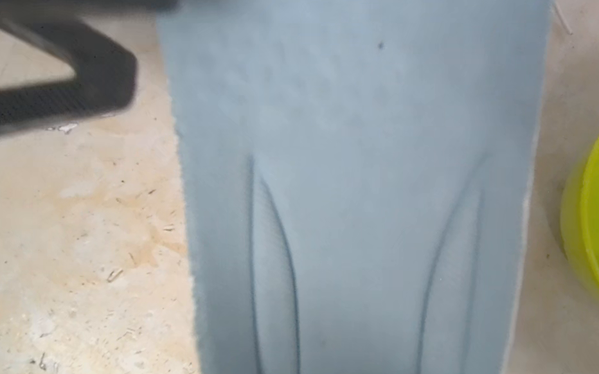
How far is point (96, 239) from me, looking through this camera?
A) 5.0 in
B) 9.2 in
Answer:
B)
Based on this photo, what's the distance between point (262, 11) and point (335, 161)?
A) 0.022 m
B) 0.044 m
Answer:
A)
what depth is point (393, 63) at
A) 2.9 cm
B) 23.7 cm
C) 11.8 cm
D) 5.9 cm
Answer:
D)
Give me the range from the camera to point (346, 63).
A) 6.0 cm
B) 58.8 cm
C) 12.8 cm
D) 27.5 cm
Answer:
A)
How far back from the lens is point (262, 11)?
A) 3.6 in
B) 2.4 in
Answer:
B)
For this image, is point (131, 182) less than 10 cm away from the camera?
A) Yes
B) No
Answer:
B)
